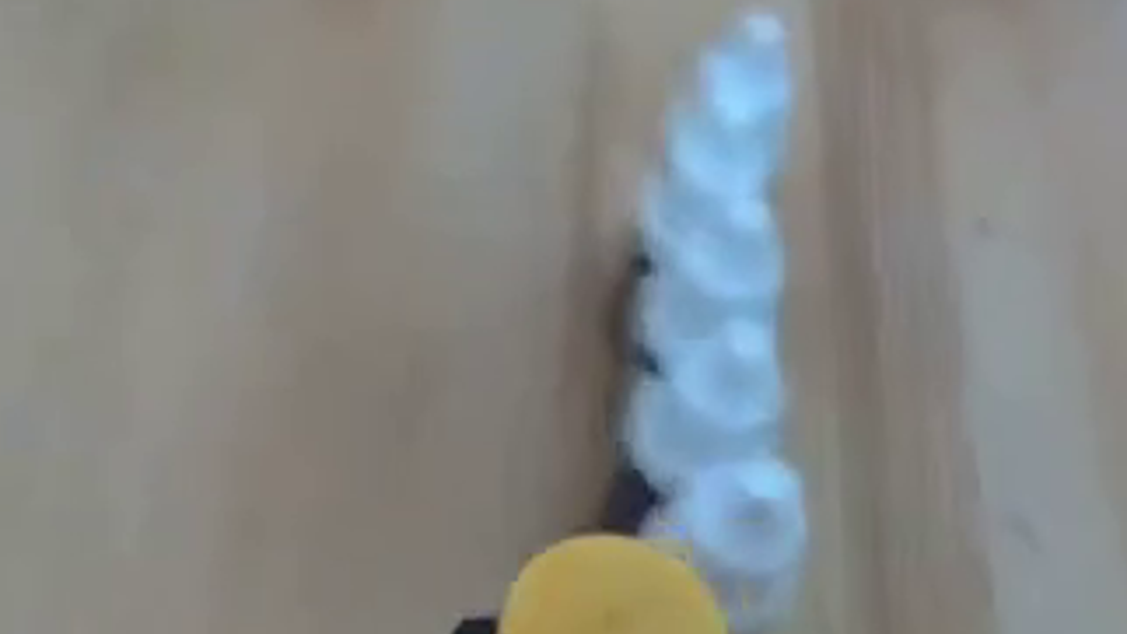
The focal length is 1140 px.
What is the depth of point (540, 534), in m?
0.174
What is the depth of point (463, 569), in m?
0.169
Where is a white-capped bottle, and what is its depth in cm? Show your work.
Location: (736, 520)
Opposite edges: (698, 475), (795, 595)
Span in the image = √((795 − 698)² + (595 − 475)²) = 154 px
Actual span ≈ 1.8 cm
Distance from the camera = focal length × actual span / span in the image = 1140 × 1.8 / 154 = 13.3 cm
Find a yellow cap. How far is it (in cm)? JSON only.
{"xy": [614, 628], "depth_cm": 8.0}
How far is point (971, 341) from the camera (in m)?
0.203
